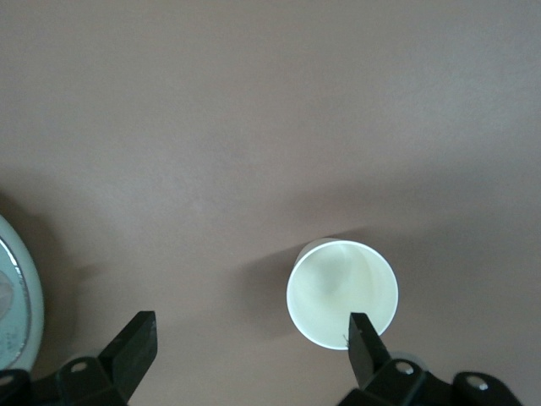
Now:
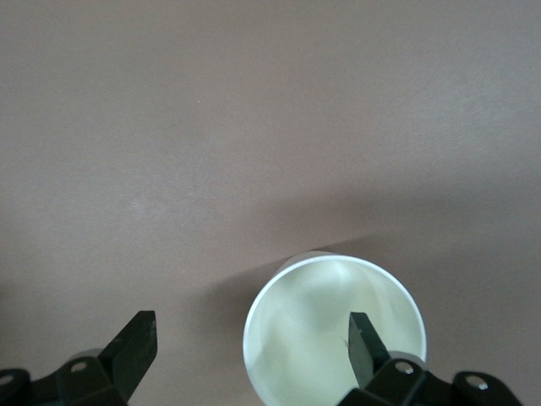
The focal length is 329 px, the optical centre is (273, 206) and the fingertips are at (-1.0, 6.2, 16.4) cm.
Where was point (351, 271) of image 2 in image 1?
[352, 251]
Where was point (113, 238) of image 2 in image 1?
[180, 230]
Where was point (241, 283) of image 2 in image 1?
[273, 261]
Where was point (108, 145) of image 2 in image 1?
[175, 162]
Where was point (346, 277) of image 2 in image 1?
[348, 256]
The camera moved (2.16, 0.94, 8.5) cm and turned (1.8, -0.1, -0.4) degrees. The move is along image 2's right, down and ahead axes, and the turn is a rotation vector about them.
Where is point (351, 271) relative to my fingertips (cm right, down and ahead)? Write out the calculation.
Same point in image 1: (352, 251)
Lens distortion: small
Corrected for the turn = (352, 251) rotated by (-1.8, 0.1, 0.4) degrees = (353, 262)
Shift in y = 262 - 271 = -9 px, too small to triangulate
Depth by eye ≈ 21.0 cm
Right of the camera = (x - centre x) * depth / focal length = (351 - 273) * 21.0 / 329 = 5.0 cm
Down from the camera = (y - centre y) * depth / focal length = (271 - 206) * 21.0 / 329 = 4.1 cm
From the fingertips = (right, down, depth) - fingertips = (5.0, 4.1, 21.0) - (-1.0, 6.2, 16.4) = (6.0, -2.1, 4.6) cm
If I closed now, would that point be between the fingertips? no
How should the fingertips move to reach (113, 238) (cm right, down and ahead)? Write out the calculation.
Same point in image 1: (180, 230)
Lens distortion: small
Corrected for the turn = (180, 230) rotated by (-1.8, 0.1, 0.4) degrees = (180, 240)
Shift in x = 180 - 113 = 67 px
Pixels from centre = 180 - 273 = -93 px
Depth = (focal length * move right - pixels from centre * move ahead) / shift = (329 * 2.16 - (-93) * 8.5) / 67 = (710.64 - (-790.5)) / 67 = 1501.14 / 67 = 22.4 cm
Right of the camera = (x - centre x) * depth / focal length = (113 - 273) * 22.4 / 329 = -10.9 cm
Down from the camera = (y - centre y) * depth / focal length = (238 - 206) * 22.4 / 329 = 2.2 cm
From the fingertips = (right, down, depth) - fingertips = (-10.9, 2.2, 22.4) - (-1.0, 6.2, 16.4) = (-9.9, -4.0, 6.0) cm
If I closed now, would that point be between the fingertips? no
